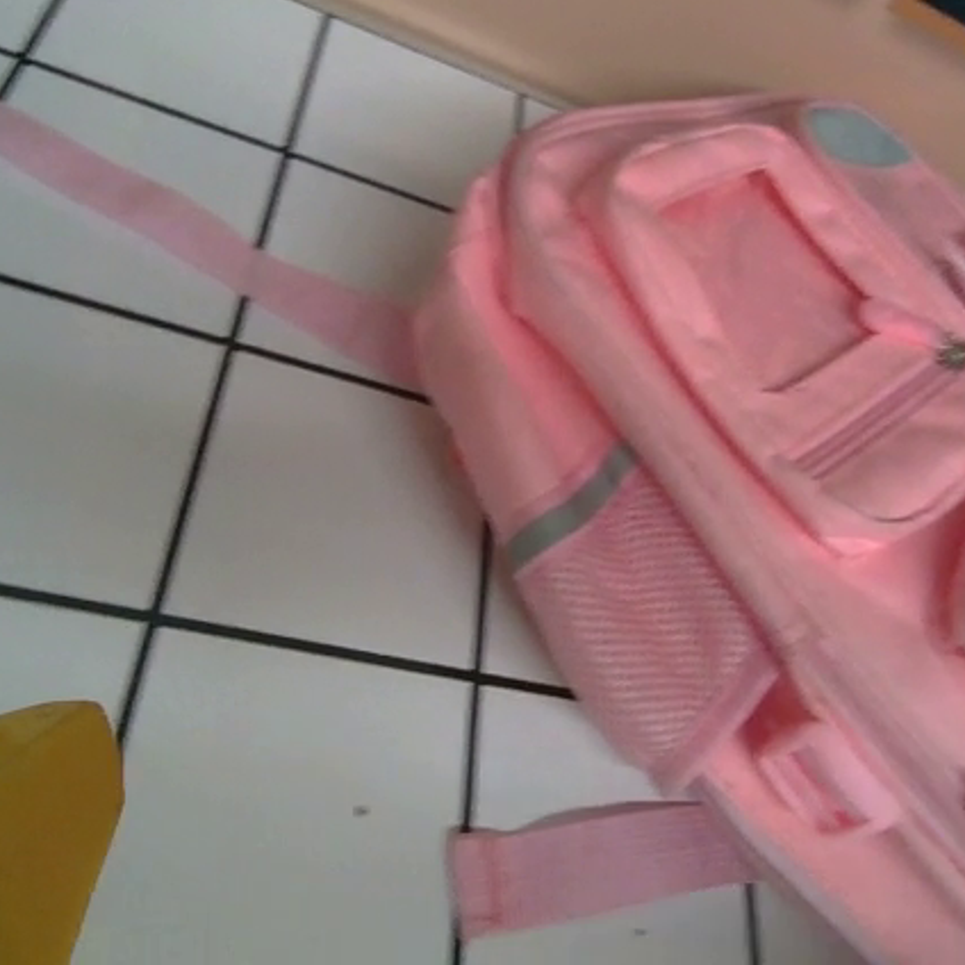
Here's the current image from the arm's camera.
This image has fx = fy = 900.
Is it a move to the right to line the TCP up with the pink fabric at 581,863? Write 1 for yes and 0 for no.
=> 1
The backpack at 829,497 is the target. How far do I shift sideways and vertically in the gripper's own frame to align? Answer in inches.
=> Right 3.3 inches / down 2.5 inches
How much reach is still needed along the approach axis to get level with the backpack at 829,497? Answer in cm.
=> 15.9 centimetres
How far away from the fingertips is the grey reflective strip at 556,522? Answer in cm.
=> 17.7 centimetres
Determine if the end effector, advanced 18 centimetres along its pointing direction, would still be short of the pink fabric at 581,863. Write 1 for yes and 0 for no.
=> 0
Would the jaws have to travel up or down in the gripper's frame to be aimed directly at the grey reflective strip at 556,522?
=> Down
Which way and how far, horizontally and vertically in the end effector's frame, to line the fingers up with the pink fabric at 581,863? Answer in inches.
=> Right 0.4 inches / down 6.6 inches
